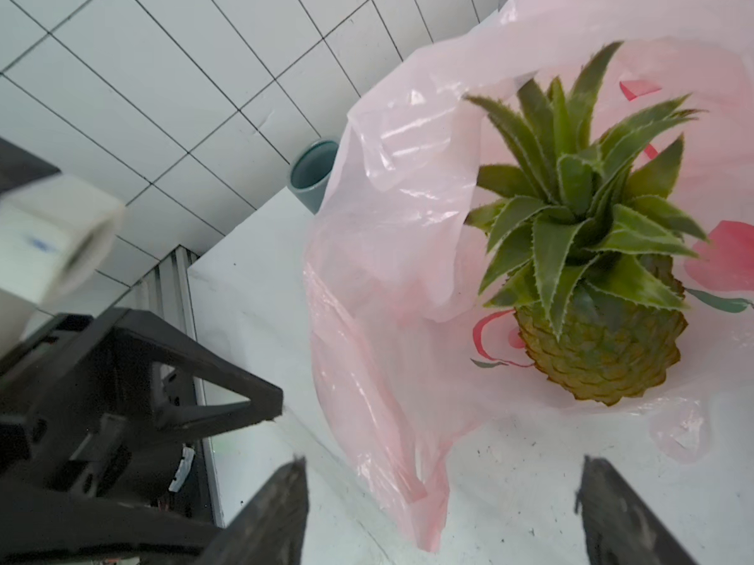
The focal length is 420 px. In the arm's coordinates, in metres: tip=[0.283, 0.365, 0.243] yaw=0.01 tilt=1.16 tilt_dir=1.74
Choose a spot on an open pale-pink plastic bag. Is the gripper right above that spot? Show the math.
Open pale-pink plastic bag: pixel (396, 233)
Where the gripper would land: (571, 563)
Gap right in the picture ~ -0.039 m
Gap up in the picture ~ 0.111 m
Picture right, in the arm's axes = (cos(yaw), sin(yaw)) = (cos(0.01), sin(0.01)) = (1.000, 0.010)
Picture up, in the arm's axes = (-sin(yaw), cos(yaw)) = (-0.010, 1.000)
Move = gap right * picture right + gap up * picture up = -0.039 * (1.000, 0.010) + 0.111 * (-0.010, 1.000) = (-0.040, 0.111) m
New position = tip + move = (0.283, 0.365) + (-0.040, 0.111) = (0.243, 0.476) m
Length of the move = sqrt((-0.040)**2 + 0.111**2) = 0.118 m
Lined up (within 0.02 m)? 0.118 >= 0.02, so no
